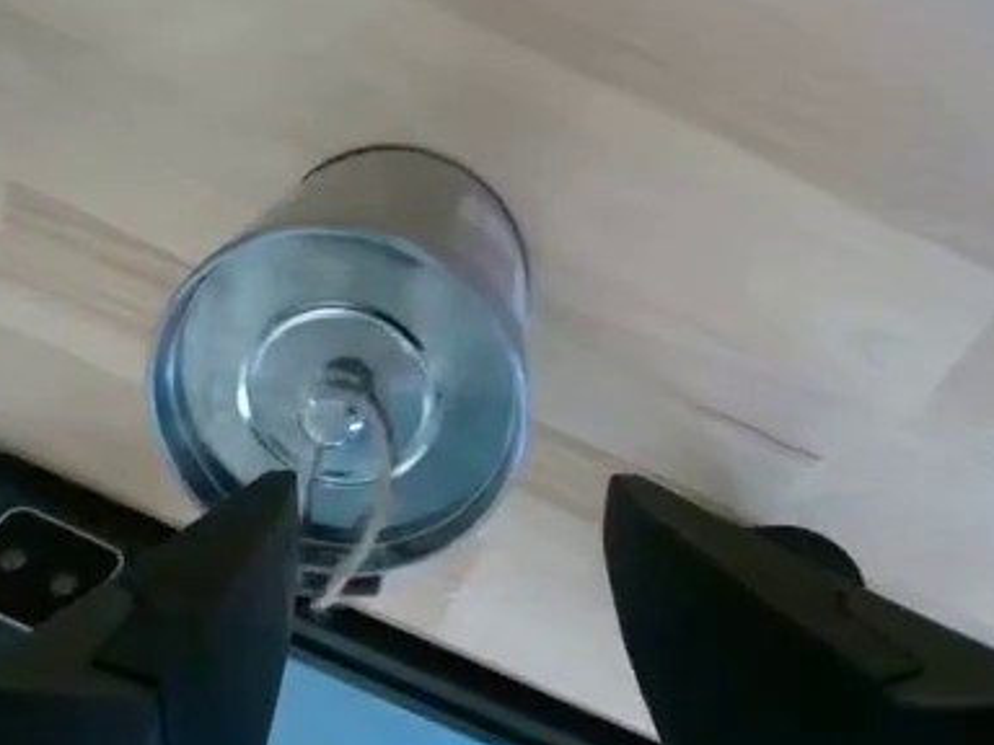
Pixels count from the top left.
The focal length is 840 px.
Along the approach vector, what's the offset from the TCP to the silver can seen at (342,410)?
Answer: 0.056 meters
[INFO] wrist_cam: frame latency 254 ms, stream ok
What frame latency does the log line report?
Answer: 254 ms
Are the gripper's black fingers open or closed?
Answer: Open
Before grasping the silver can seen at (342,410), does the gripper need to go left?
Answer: Yes
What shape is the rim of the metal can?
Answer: The rim of the can is round.
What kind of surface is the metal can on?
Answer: The metal can is on a light wooden surface.
